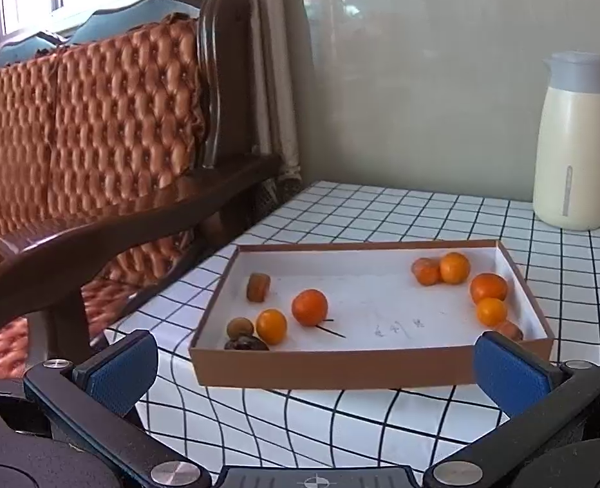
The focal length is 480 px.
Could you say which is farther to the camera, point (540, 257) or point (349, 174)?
point (349, 174)

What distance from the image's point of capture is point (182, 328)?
1.762 feet

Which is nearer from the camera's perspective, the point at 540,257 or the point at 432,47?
the point at 540,257

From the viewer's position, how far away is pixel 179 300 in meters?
0.595

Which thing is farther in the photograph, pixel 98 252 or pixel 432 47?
pixel 432 47

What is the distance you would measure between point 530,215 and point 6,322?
779 mm

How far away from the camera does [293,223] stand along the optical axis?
79.9cm

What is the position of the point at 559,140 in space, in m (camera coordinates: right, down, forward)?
(0.390, -0.153, 0.640)

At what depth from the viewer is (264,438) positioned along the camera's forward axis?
45.4 centimetres

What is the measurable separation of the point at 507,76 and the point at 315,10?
0.399m

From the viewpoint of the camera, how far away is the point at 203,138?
0.875 m

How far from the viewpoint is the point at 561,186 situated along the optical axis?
0.657m

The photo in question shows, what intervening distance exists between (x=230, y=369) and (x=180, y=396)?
0.322ft

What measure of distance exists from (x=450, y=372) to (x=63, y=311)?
18.52 inches

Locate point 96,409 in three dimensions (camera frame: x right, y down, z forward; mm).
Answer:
(-37, 30, 79)

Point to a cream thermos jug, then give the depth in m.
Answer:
(579, 145), 0.621 m

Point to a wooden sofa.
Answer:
(60, 174)

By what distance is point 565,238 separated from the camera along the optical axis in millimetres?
659

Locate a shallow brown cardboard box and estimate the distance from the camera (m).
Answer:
(369, 364), 0.414 m

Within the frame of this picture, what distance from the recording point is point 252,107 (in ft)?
3.126
